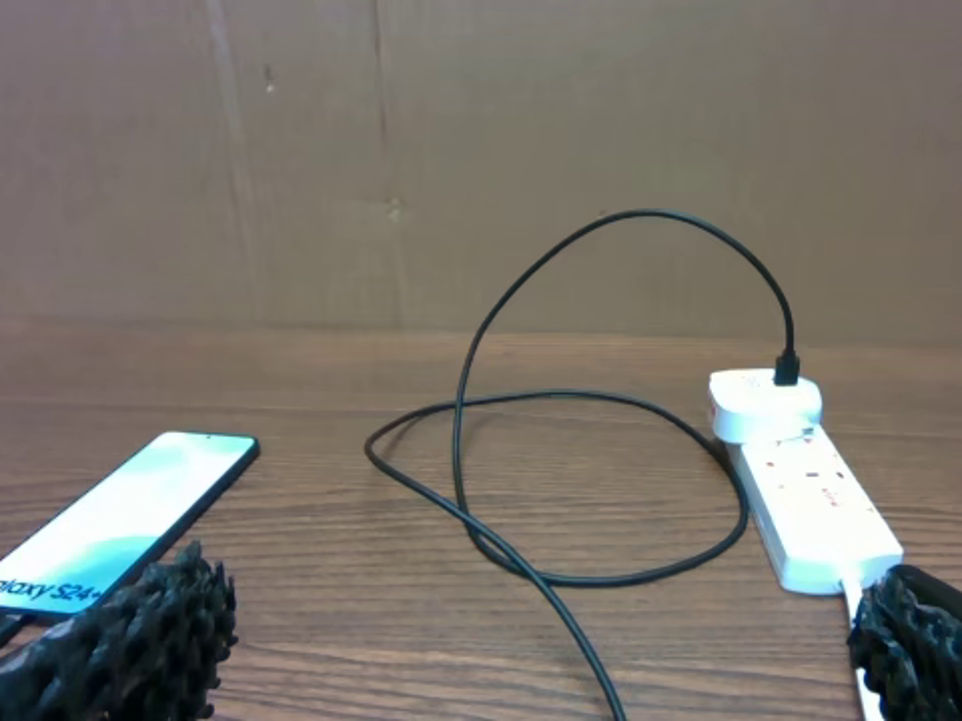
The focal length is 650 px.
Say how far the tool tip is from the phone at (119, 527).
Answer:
It's 373 millimetres.
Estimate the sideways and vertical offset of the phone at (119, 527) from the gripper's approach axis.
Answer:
It's 252 millimetres to the left and 168 millimetres down in the gripper's frame.
